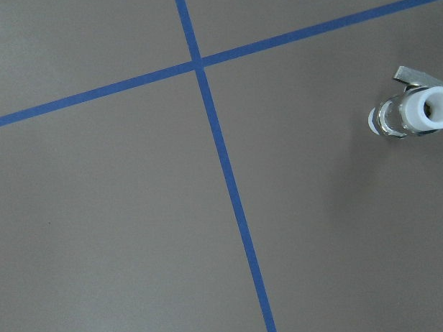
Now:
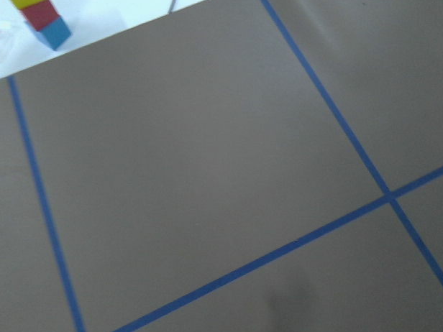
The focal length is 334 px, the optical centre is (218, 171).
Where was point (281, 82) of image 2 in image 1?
out of view
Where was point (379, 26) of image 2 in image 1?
out of view
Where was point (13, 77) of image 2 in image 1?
out of view
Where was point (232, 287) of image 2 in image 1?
[365, 29]
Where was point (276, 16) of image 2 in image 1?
out of view
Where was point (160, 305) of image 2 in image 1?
[284, 33]
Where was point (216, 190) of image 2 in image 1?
out of view
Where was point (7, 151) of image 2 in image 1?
out of view
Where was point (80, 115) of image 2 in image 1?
out of view
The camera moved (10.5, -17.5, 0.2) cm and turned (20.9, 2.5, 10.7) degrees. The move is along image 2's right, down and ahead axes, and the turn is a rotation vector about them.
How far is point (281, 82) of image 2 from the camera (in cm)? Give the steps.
Same point in image 1: out of view, so can't triangulate
Estimated depth ≈ 47.1 cm
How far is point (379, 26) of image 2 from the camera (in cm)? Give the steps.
Same point in image 1: out of view, so can't triangulate
Estimated depth ≈ 49.7 cm
